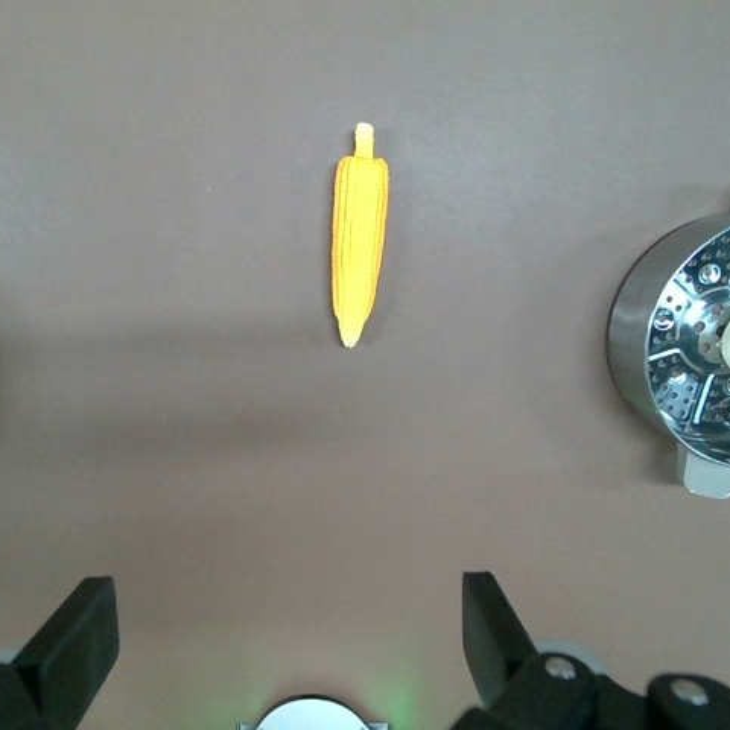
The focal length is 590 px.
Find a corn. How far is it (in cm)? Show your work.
Position in the image: (359, 183)
Endpoints: (354, 346), (364, 124)
Span in the image = √((364 − 354)² + (346 − 124)²) = 222 px
True span ≈ 20.8 cm
Depth = focal length × true span / span in the image = 590 × 20.8 / 222 = 55.3 cm
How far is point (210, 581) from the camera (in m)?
0.675
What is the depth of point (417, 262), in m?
0.590
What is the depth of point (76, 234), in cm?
59.1
